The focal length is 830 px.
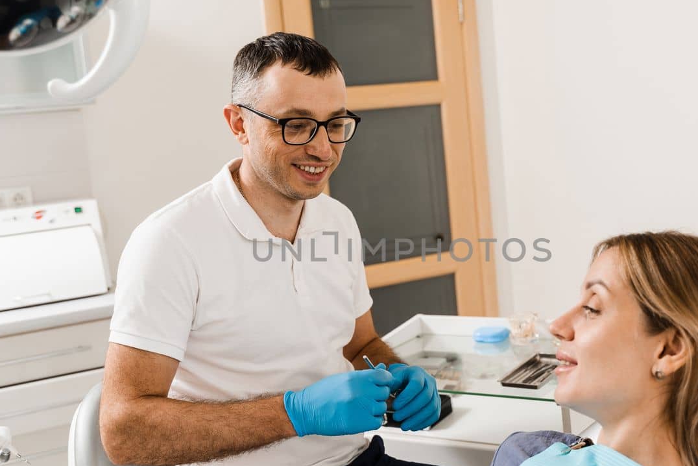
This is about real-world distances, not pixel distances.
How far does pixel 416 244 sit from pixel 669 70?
1.33 metres

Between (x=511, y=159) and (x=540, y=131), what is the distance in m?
0.26

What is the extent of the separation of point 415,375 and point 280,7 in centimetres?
221

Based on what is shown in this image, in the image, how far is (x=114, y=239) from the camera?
3.14 m

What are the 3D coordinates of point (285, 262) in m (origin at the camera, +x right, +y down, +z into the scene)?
(-0.12, 0.05, 1.54)

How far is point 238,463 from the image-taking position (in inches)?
55.1

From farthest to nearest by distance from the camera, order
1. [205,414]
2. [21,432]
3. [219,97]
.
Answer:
1. [219,97]
2. [21,432]
3. [205,414]

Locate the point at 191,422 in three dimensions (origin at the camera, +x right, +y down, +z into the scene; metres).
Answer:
(-0.25, 0.30, 1.31)

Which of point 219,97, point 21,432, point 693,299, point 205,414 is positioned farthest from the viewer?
point 219,97

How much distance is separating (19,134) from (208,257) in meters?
1.81

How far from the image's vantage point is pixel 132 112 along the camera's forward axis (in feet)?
10.3

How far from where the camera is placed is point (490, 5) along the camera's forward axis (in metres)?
3.71

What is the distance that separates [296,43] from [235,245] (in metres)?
0.38

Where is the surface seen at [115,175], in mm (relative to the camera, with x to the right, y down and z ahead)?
(-856, -211, 3125)

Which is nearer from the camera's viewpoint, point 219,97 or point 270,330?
point 270,330

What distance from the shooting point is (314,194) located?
156 centimetres

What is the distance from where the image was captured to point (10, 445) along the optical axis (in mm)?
852

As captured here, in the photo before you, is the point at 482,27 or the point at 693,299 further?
the point at 482,27

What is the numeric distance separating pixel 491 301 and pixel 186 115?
159cm

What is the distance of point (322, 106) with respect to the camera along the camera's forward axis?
1536 mm

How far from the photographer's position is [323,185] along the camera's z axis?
1575 mm

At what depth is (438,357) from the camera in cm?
181
